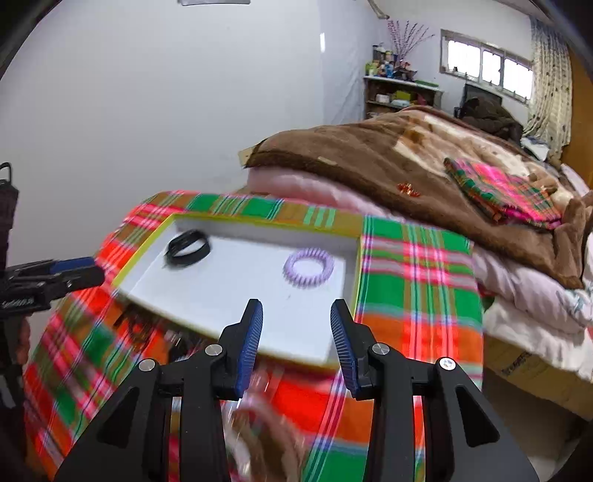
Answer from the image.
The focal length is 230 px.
Nearer to camera: point (x=396, y=249), or point (x=258, y=68)? Answer in a sentence.
Answer: When point (x=396, y=249) and point (x=258, y=68) are compared by distance to the camera, the closer is point (x=396, y=249).
Say the depth of point (x=351, y=154). Round it. Answer in a sentence.
Answer: Seen from the camera, point (x=351, y=154) lies at a depth of 18 inches.
Could you estimate how far point (x=408, y=200) is from the camera? Round it. Answer in a sentence.
Answer: The depth of point (x=408, y=200) is 15 inches.
Is point (x=368, y=237) nearer the camera than point (x=315, y=386), or is it the reverse? Answer in a sentence.
Answer: Between point (x=368, y=237) and point (x=315, y=386), the one more in the foreground is point (x=315, y=386).
